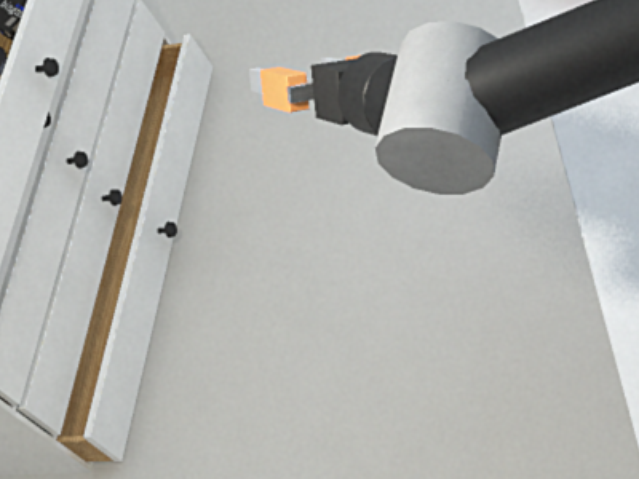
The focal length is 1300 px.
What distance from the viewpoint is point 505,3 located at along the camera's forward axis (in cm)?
223.9

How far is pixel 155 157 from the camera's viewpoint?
2209 mm

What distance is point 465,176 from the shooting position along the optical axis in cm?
98.9

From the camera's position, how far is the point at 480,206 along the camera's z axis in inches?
80.11

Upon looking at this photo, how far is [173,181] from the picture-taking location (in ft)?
7.36
